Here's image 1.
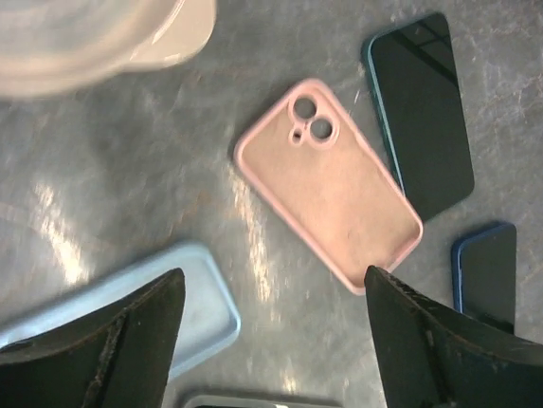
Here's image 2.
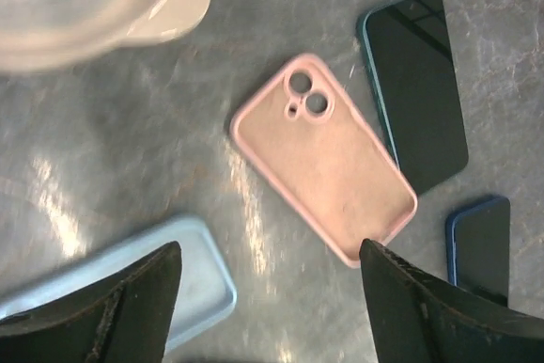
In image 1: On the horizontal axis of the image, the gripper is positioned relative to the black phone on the left.
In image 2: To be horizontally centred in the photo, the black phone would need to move left.
